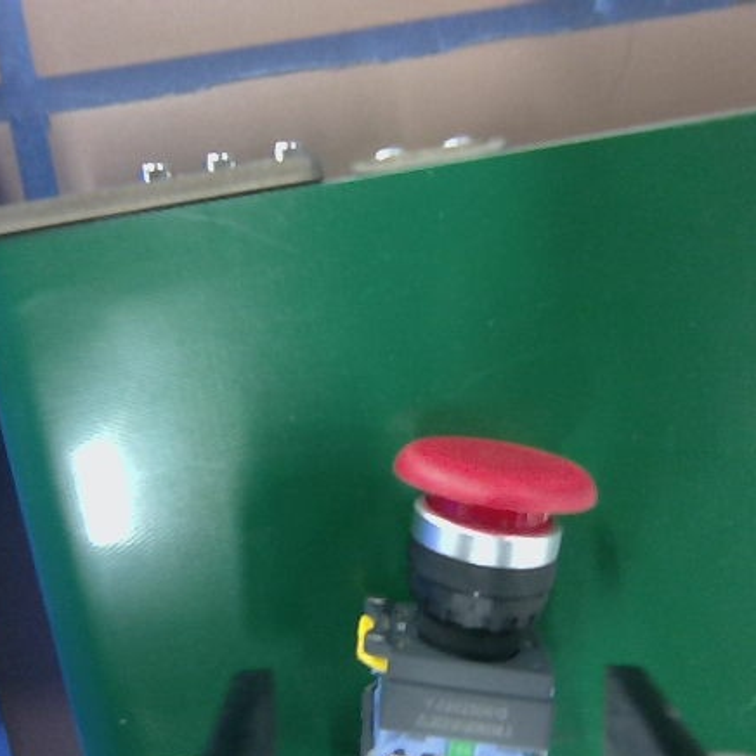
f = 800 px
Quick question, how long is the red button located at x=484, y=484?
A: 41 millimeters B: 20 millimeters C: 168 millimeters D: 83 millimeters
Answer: A
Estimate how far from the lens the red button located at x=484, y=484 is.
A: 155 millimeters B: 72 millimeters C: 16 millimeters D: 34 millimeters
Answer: A
